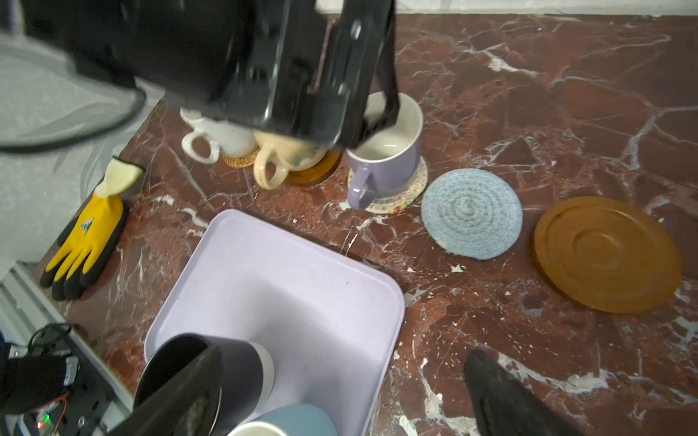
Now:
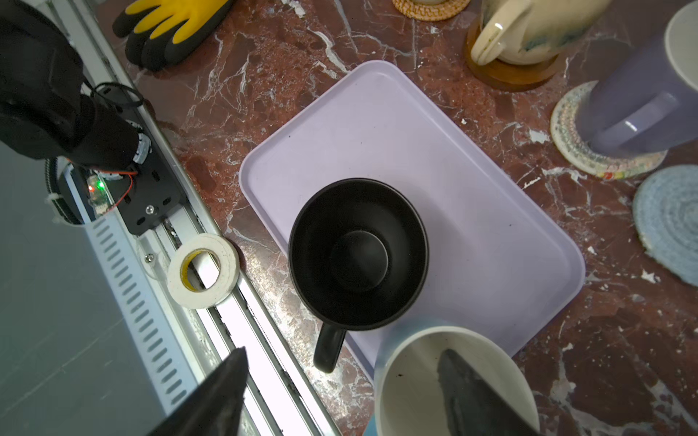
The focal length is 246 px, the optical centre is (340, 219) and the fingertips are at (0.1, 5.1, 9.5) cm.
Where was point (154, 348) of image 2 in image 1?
out of view
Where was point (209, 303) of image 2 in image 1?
out of view
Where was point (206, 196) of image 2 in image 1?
[128, 382]
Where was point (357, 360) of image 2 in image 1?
out of view
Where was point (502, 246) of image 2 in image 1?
[347, 303]
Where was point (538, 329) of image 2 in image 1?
[387, 362]
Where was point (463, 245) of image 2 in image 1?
[319, 317]
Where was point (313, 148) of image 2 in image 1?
[197, 297]
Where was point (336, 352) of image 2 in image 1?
out of view
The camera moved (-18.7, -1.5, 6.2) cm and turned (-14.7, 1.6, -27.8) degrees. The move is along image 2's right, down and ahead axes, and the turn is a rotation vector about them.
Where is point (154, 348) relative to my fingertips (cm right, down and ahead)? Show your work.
In image 1: out of view, so can't triangulate
Depth by eye ≈ 25.3 cm
Right of the camera ≈ -19.2 cm
Down from the camera ≈ 12.4 cm
Offset = (right, down, depth) − fingertips = (-19.2, 12.4, 25.3) − (0.1, 5.1, 9.5) = (-19.3, 7.3, 15.8) cm
Would the fingertips close on that exact spot? no
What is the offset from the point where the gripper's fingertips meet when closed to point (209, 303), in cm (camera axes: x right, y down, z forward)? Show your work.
In image 1: out of view, so can't triangulate
Depth by eye ≈ 24.6 cm
Right of the camera ≈ -13.2 cm
Down from the camera ≈ 7.8 cm
Offset = (right, down, depth) − fingertips = (-13.2, 7.8, 24.6) − (0.1, 5.1, 9.5) = (-13.3, 2.7, 15.1) cm
Would the fingertips close on that exact spot? no
